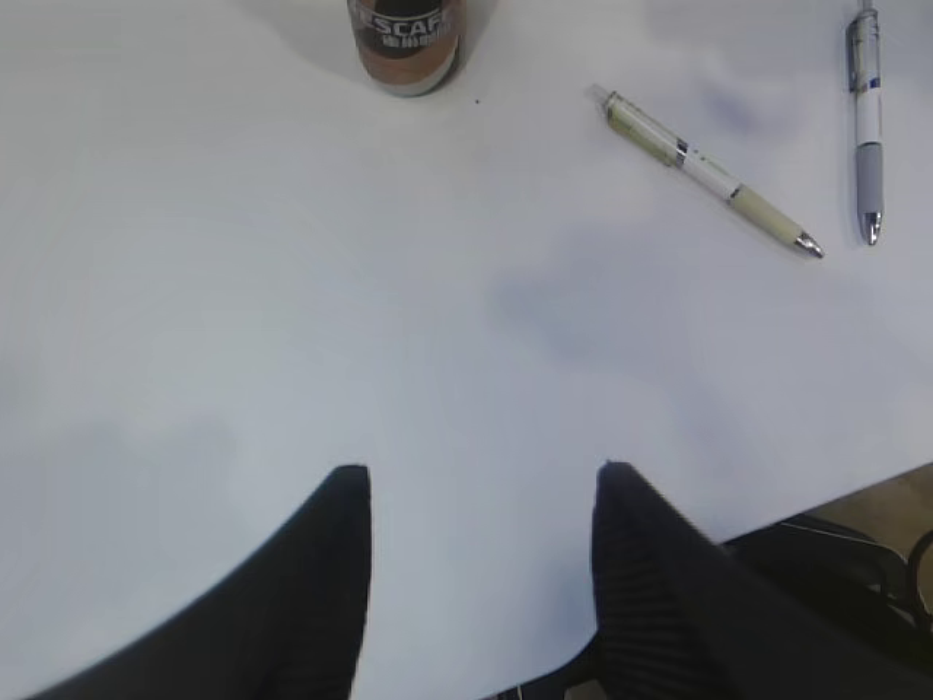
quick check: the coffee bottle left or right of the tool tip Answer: Left.
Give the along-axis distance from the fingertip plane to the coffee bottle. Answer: 26.2 centimetres.
